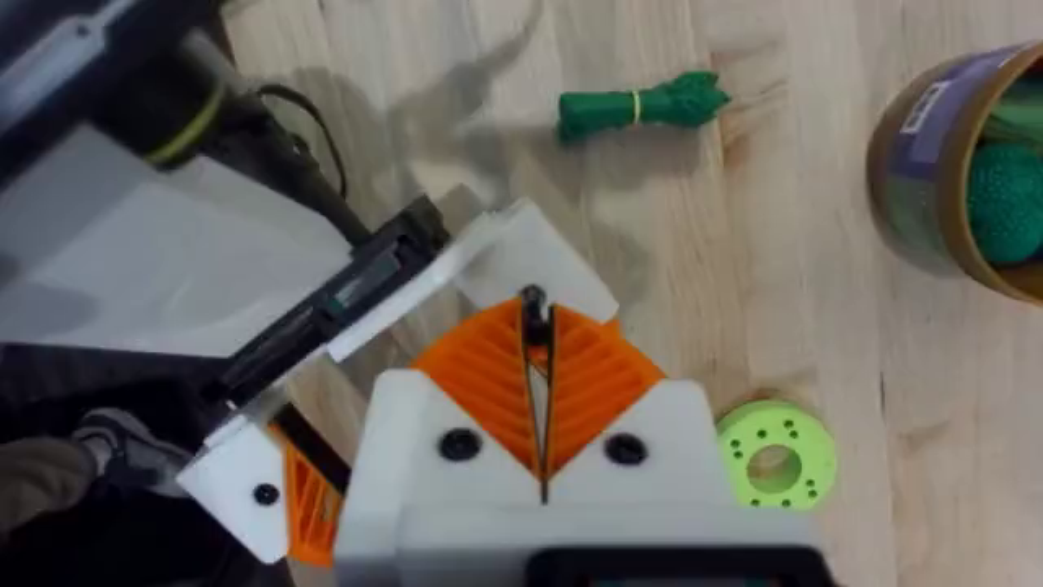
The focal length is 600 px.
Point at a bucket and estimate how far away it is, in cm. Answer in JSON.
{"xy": [929, 129], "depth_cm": 31.8}
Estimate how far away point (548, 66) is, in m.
0.368
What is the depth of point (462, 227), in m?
0.390
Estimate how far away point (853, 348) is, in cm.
41.0
